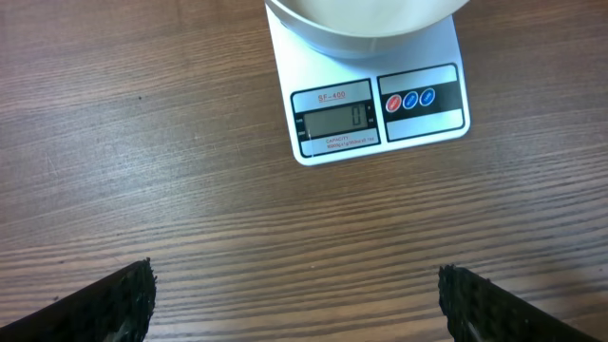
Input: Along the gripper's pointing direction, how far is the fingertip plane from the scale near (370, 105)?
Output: About 18.4 centimetres.
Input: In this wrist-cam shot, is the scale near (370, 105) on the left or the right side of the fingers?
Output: Right.
